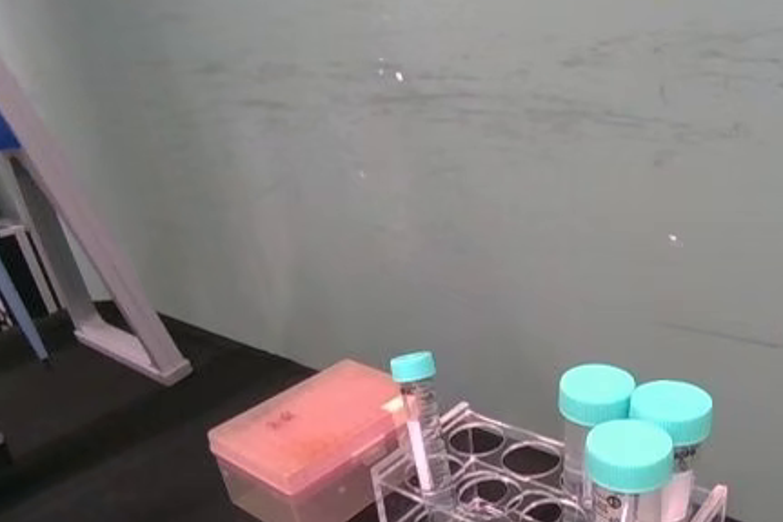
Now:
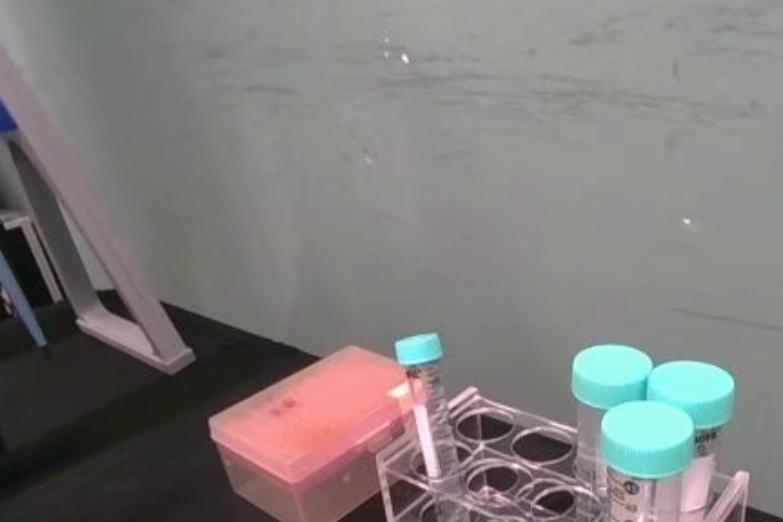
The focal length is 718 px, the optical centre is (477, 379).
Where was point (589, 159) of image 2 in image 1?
[579, 177]
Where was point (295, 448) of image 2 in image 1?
[292, 460]
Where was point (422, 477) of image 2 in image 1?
[415, 489]
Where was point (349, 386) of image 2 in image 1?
[345, 400]
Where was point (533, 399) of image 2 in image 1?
[522, 410]
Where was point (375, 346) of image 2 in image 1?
[369, 360]
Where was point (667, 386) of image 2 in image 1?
[649, 405]
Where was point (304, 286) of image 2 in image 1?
[298, 297]
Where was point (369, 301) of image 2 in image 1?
[363, 312]
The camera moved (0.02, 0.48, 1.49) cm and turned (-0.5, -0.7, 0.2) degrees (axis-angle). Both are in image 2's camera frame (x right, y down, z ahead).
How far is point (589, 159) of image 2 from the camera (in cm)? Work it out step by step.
Match in image 1: (579, 177)
Lens distortion: small
With the camera's turn undone = (579, 177) rotated by (0.5, 0.7, -0.2) degrees = (588, 169)
Parallax in y = 169 - 159 = 10 px
Pixels from centre = 169 - 379 = -210 px
Depth = (focal length · move down - pixels from centre · move ahead) / parallax = (718 · 0.48 - (-210) · 1.49) / 10 = (344.64 - (-312.9)) / 10 = 657.54 / 10 = 65.8 cm
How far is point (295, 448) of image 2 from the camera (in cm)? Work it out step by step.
Match in image 1: (292, 460)
Lens distortion: small
With the camera's turn undone = (292, 460) rotated by (0.5, 0.7, -0.2) degrees = (302, 454)
Parallax in x = 302 - 295 = 7 px, too small to triangulate
Depth by eye ≈ 38.9 cm
